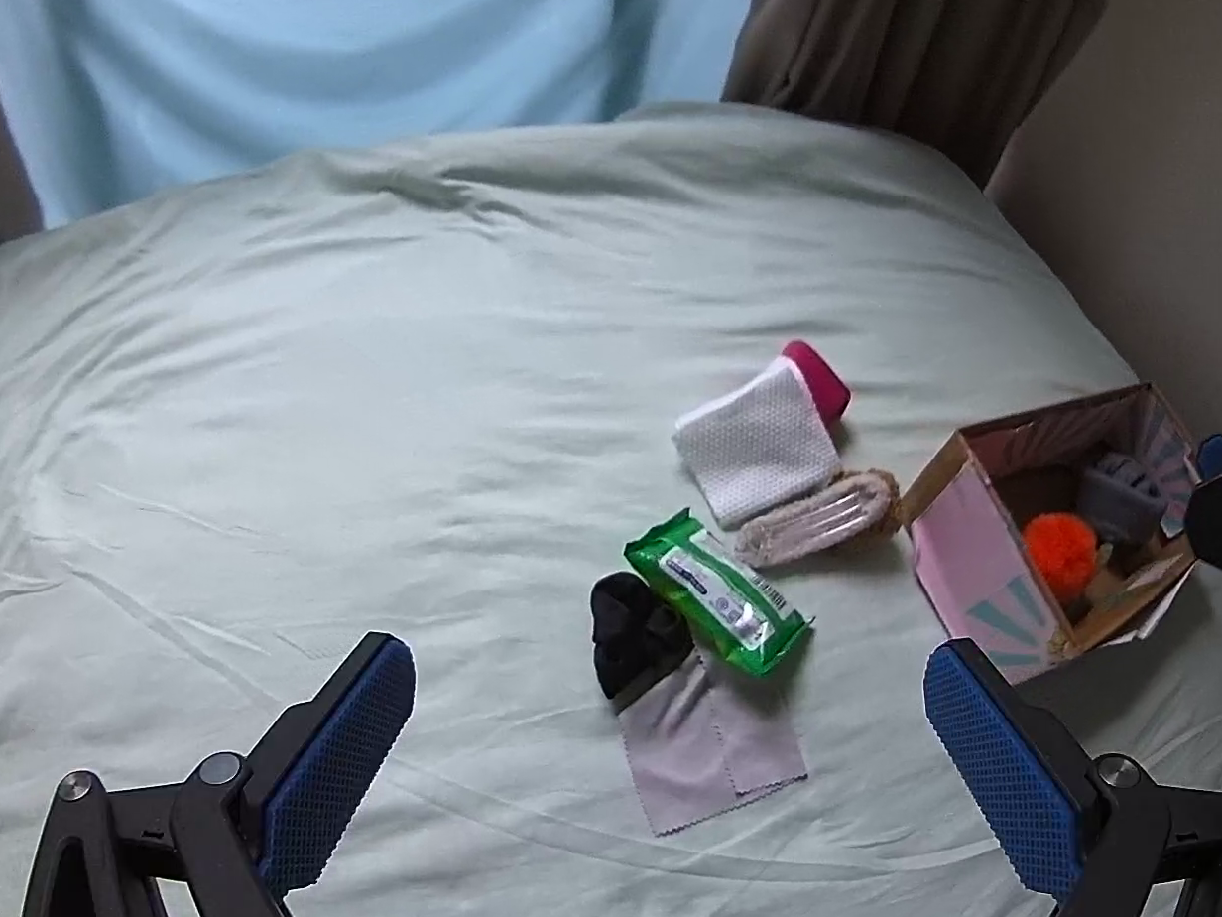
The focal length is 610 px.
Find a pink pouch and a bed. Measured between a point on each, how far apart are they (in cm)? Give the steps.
Pink pouch: at (821, 379), depth ≈ 44.1 cm
Bed: at (296, 417), depth ≈ 37.3 cm
Difference in the image plane ≈ 37.8 cm
Depth difference = 44.1 - 37.3 = 6.8 cm
Straight-line distance = √(difference in the image plane² + depth difference²) = √(37.8² + 6.8²) = 38.4 cm
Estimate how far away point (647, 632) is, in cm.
32.4
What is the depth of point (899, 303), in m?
0.58
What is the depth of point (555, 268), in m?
0.51
